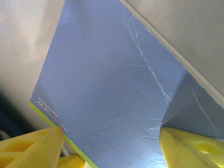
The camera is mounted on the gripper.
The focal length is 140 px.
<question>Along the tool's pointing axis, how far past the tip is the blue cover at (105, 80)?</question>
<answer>0.6in</answer>
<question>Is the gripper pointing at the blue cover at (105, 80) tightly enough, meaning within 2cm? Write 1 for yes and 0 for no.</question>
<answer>0</answer>
